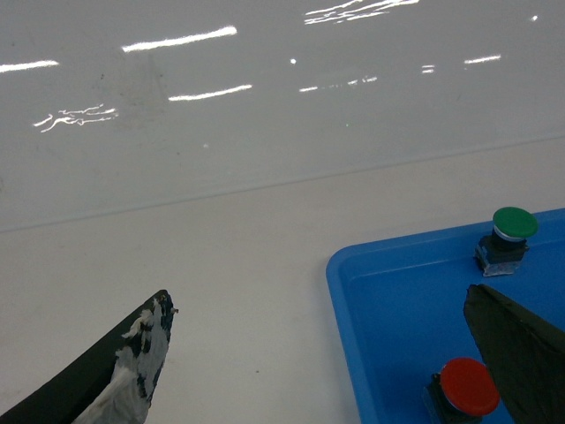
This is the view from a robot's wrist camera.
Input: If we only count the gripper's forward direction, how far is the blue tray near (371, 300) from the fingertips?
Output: 8.1 inches
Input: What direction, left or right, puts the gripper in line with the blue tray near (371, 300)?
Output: right
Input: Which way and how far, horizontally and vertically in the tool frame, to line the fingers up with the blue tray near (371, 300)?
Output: right: 3.0 inches, down: 7.6 inches
